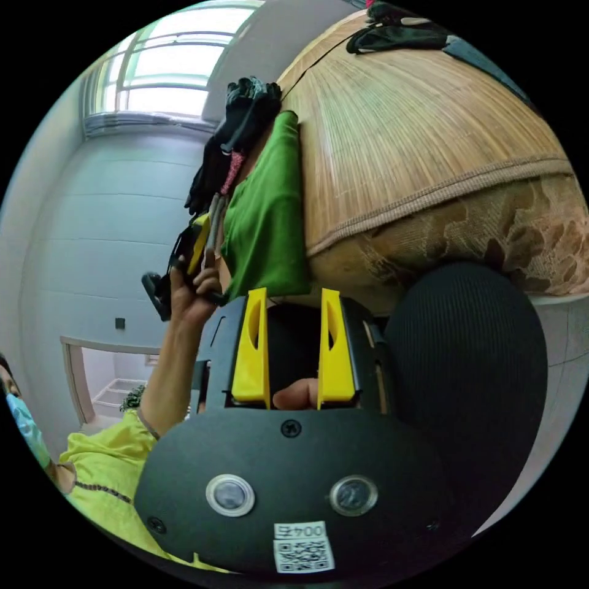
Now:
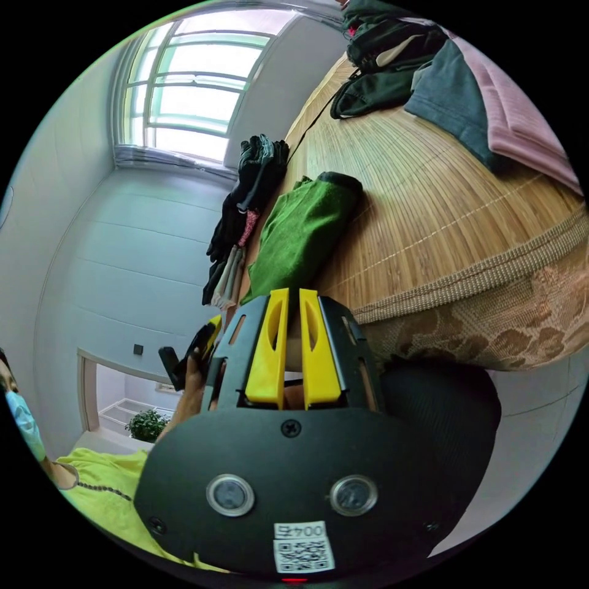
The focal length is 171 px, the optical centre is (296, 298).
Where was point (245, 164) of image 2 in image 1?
[234, 99]
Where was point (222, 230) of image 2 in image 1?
[202, 177]
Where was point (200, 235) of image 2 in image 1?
[178, 192]
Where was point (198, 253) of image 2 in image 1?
[175, 212]
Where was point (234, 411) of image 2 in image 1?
on the gripper
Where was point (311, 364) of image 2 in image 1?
moved
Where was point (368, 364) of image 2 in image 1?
on the gripper
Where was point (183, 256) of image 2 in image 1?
[159, 216]
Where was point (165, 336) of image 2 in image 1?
[147, 304]
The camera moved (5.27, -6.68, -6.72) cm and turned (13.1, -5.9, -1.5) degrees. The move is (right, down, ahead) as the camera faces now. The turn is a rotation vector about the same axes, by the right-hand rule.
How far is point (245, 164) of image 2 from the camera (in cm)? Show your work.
In image 1: (234, 99)
Lens distortion: too large to triangulate
Depth by eye ≈ 59.3 cm
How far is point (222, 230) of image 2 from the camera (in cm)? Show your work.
In image 1: (202, 177)
Lens distortion: too large to triangulate
Depth by eye ≈ 99.6 cm
